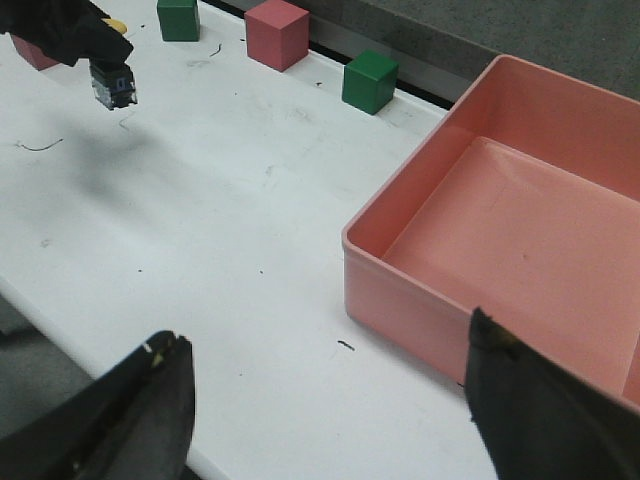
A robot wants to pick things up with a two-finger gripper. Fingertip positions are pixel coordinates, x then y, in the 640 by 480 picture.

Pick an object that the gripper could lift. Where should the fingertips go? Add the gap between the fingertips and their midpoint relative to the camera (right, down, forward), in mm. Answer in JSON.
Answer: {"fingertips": [[340, 76], [391, 102]], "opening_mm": 77, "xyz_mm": [59, -170, 604]}

